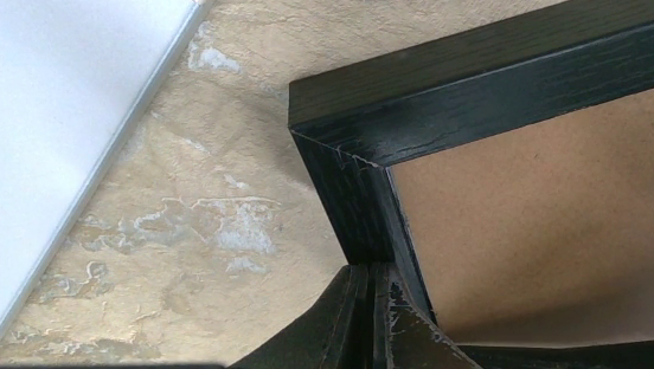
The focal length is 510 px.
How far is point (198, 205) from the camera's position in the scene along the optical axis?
162 mm

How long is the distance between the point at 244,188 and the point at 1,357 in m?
0.114

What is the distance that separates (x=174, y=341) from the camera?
198 mm

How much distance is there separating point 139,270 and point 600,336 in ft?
0.550

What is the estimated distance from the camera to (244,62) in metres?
0.137

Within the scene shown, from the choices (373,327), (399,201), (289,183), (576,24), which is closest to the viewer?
(373,327)

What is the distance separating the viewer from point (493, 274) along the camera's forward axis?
0.516 ft

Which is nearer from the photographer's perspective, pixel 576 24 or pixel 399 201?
pixel 576 24

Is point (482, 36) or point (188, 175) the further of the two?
point (188, 175)

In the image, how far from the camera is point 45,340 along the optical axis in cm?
19.3

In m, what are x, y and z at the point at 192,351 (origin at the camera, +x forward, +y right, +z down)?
(0.202, -0.050, 0.064)

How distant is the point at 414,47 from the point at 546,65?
0.120 ft

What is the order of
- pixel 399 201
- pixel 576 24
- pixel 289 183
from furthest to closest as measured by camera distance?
pixel 289 183, pixel 399 201, pixel 576 24

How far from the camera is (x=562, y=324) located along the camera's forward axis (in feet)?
0.575

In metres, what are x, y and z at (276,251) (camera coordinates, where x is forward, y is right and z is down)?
(0.175, -0.016, 0.022)

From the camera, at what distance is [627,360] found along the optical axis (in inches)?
5.21

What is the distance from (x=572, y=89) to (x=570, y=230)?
0.172ft

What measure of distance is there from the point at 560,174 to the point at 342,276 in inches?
2.65

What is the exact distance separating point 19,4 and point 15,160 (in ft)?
0.147

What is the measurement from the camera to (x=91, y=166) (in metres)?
0.151

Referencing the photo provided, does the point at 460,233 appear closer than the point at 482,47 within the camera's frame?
No

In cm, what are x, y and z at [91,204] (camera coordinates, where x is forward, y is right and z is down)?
(16.1, -6.8, 0.6)

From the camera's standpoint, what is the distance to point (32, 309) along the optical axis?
0.603ft
